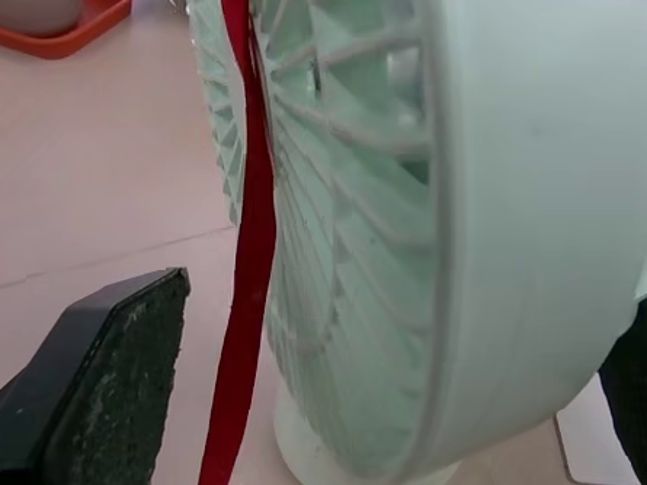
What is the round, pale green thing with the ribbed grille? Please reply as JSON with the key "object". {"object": "electric fan"}
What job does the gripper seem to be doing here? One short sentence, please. It seems to be handling a fan that has a red ribbon hanging on it.
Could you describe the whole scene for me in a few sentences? A pale mint-green fan with a ribbed grille fills much of the view, with a strip of red ribbon hanging down beside it. Dark gripper fingers show at the left and right edges, and the surface below is a pale pinkish colour with a thin seam. Part of an orange-red tray or dish is visible in the top left corner.
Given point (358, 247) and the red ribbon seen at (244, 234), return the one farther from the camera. The red ribbon seen at (244, 234) is further.
